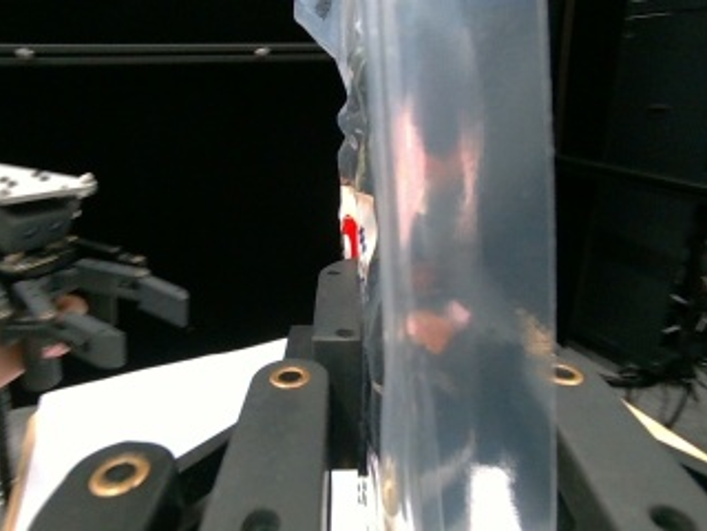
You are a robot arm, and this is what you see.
nearer to lens (the bag at <462, 222> / the table at <149, 414>) = The bag.
distance between the point at <686, 401> and the bag at <462, 222> = 1.85 m.
direct distance the table at <149, 414>–the point at <630, 131> = 1.48 m.
the point at <686, 401> camera depth = 1.52 m.
how much farther the point at <593, 224> is than the point at <354, 405> = 1.31 m.
shallower of the point at <630, 131> and the point at <352, 434> = The point at <352, 434>.
Euclidean the point at <663, 71>–the point at <593, 224> = 0.45 m.
